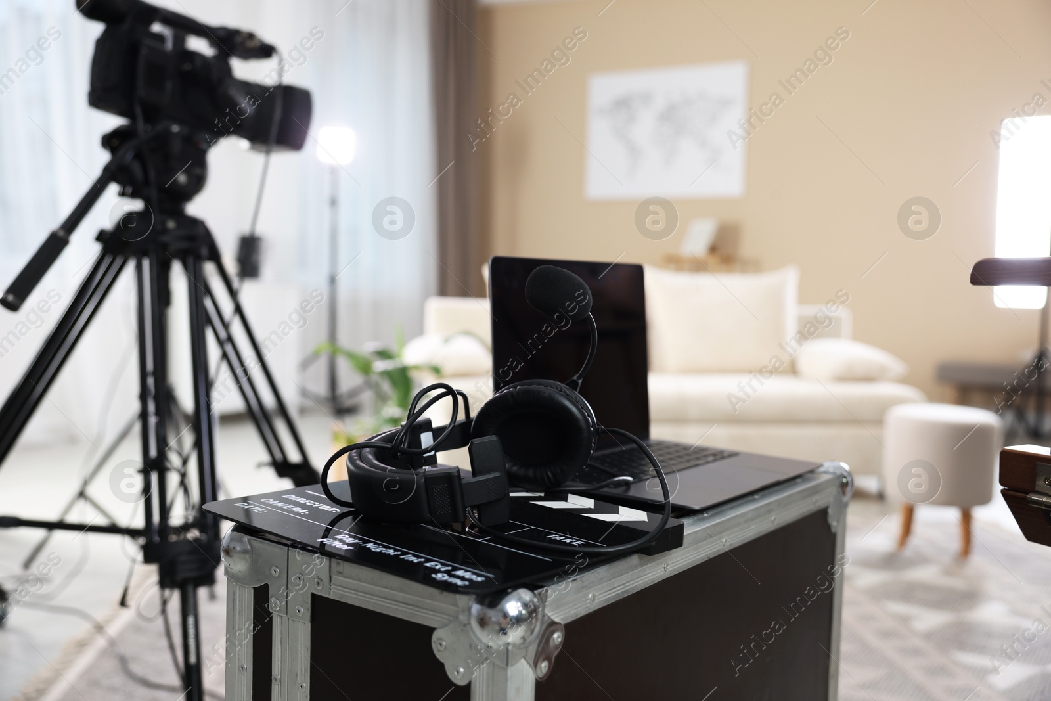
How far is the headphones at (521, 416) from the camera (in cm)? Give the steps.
Edges: (321, 475), (666, 477)
Real size ≈ 32.7 cm
Apparent size = sqrt((666 - 321)^2 + (477 - 475)^2) = 345 px
Focal length ≈ 810 px
Depth = focal length * real size / apparent size = 810 * 32.7 / 345 = 76.8 cm
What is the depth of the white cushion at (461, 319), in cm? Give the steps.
Edges: (423, 325), (491, 325)
Real size ≈ 26.3 cm
Apparent size = 491 - 423 = 68 px
Depth = focal length * real size / apparent size = 810 * 26.3 / 68 = 313.3 cm
